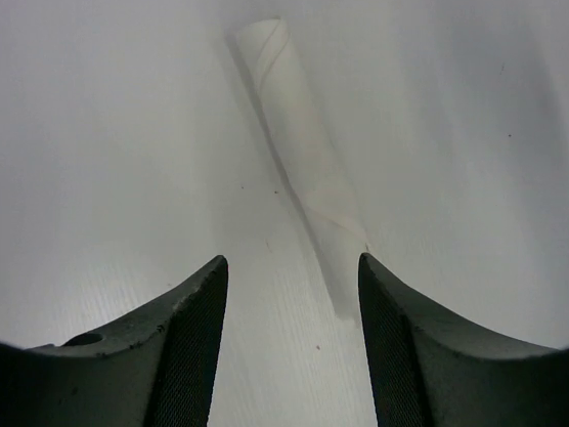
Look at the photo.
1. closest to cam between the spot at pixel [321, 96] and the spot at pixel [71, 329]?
spot at pixel [71, 329]
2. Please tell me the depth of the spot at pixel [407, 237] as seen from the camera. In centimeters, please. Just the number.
37.2
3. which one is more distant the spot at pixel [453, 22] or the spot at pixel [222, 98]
spot at pixel [453, 22]
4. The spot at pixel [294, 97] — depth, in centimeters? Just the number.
34.7
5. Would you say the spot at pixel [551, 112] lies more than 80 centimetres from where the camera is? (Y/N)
N
